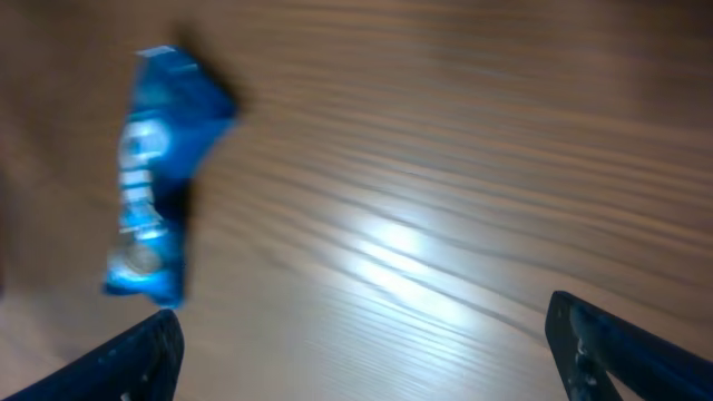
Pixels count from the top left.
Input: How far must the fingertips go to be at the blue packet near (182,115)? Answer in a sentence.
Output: From the fingertips, the distance to the blue packet near (182,115) comes to 163 mm.
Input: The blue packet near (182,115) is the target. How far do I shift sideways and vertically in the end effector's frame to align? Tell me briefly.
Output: You'd move 96 mm to the left and 30 mm up.
